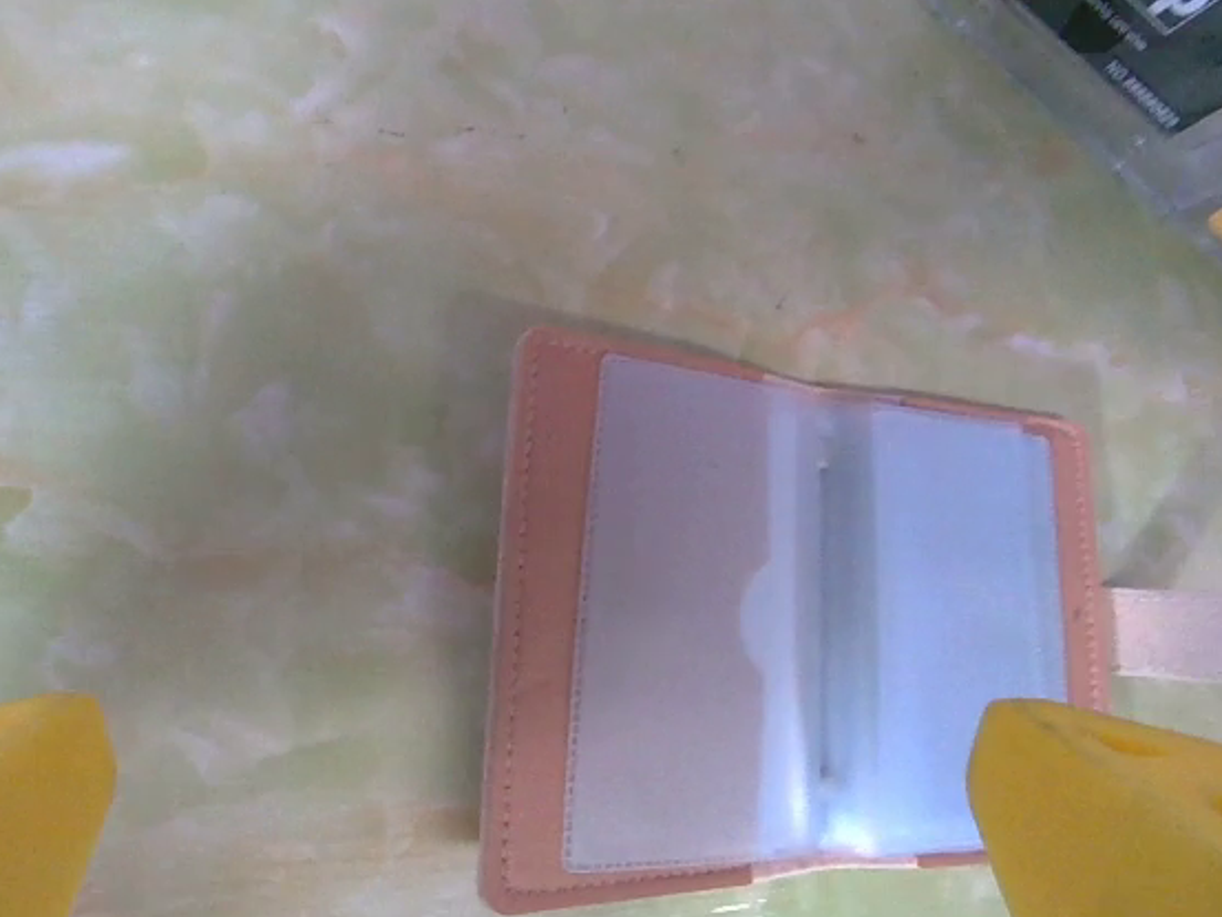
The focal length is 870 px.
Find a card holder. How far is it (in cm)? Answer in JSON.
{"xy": [776, 586], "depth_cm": 18.5}
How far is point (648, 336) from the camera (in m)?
0.195
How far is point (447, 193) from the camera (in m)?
0.185
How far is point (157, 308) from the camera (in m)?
0.163
